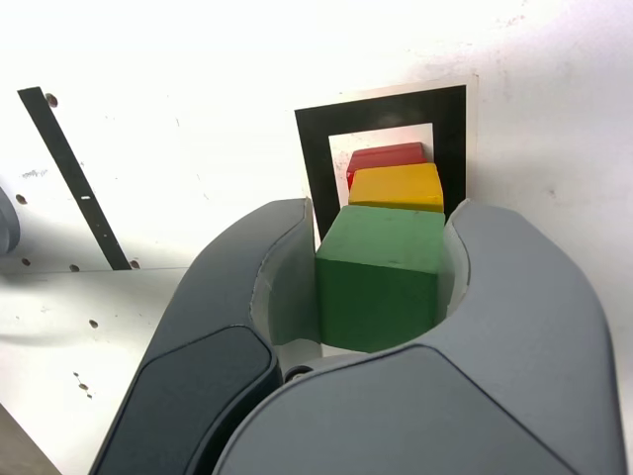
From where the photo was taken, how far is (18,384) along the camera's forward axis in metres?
0.468

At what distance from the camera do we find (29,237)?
333 mm

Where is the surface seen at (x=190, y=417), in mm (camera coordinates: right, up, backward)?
(-19, -28, -61)

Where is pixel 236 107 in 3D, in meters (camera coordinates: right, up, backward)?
(-0.047, 0.081, -0.239)

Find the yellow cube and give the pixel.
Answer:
(398, 188)

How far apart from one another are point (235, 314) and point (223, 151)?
7.77 inches

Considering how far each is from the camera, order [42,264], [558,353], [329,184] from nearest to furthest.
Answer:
1. [558,353]
2. [329,184]
3. [42,264]

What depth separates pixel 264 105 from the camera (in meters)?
0.235

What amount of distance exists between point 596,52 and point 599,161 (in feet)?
0.191

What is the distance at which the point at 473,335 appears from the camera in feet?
0.206

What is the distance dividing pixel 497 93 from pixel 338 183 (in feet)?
0.340

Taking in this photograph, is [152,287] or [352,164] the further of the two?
[152,287]

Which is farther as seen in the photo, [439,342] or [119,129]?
[119,129]

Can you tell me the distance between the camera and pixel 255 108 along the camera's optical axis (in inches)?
9.32

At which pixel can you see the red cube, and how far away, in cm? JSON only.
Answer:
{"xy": [386, 156], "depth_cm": 21.7}

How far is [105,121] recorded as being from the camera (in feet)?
0.856

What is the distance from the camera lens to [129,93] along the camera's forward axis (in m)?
0.248

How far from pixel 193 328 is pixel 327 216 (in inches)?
7.67

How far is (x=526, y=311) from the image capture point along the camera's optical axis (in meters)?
0.066
